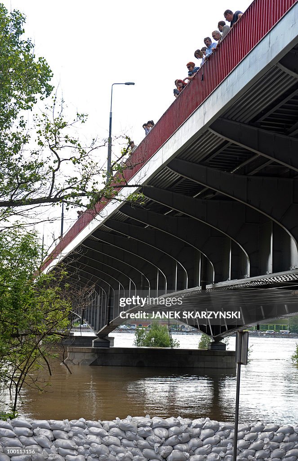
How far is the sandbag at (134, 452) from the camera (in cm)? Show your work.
Endpoints: (127, 447), (142, 456)
Physical size ≈ 34.5 cm
Size in pixels = √((142 − 127)² + (456 − 447)²) = 17 px
Focal length ≈ 590 px
Distance from the camera = focal length × physical size / size in pixels = 590 × 34.5 / 17 = 1197.4 cm
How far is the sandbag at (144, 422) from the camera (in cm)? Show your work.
Endpoints: (137, 422), (152, 422)
Physical size ≈ 29.6 cm
Size in pixels = 152 − 137 = 15 px
Distance from the camera = focal length × physical size / size in pixels = 590 × 29.6 / 15 = 1164.3 cm
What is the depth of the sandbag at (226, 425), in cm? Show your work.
Endpoints: (219, 426), (234, 426)
Physical size ≈ 29.5 cm
Size in pixels = 234 − 219 = 15 px
Distance from the camera = focal length × physical size / size in pixels = 590 × 29.5 / 15 = 1160.3 cm
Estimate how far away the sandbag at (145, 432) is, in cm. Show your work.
Endpoints: (137, 432), (153, 432)
Physical size ≈ 31.9 cm
Size in pixels = 153 − 137 = 16 px
Distance from the camera = focal length × physical size / size in pixels = 590 × 31.9 / 16 = 1176.3 cm
